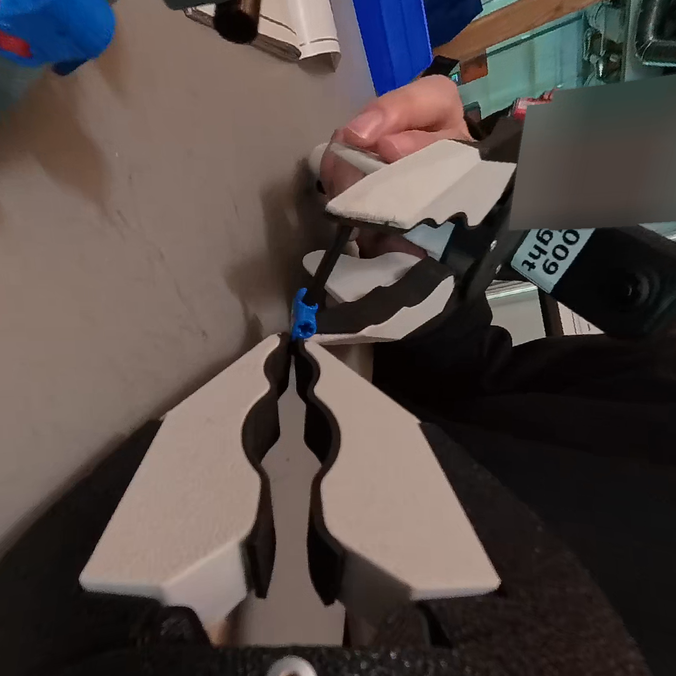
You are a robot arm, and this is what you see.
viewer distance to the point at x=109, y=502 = 70 mm
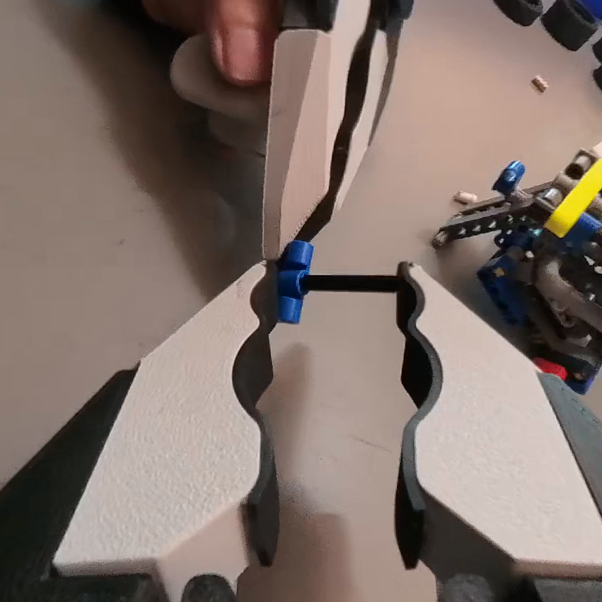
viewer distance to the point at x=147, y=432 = 81 mm
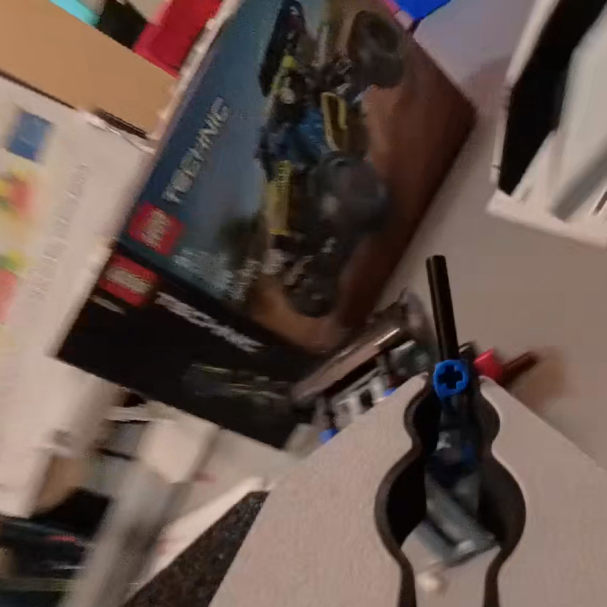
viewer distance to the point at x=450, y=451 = 206 mm
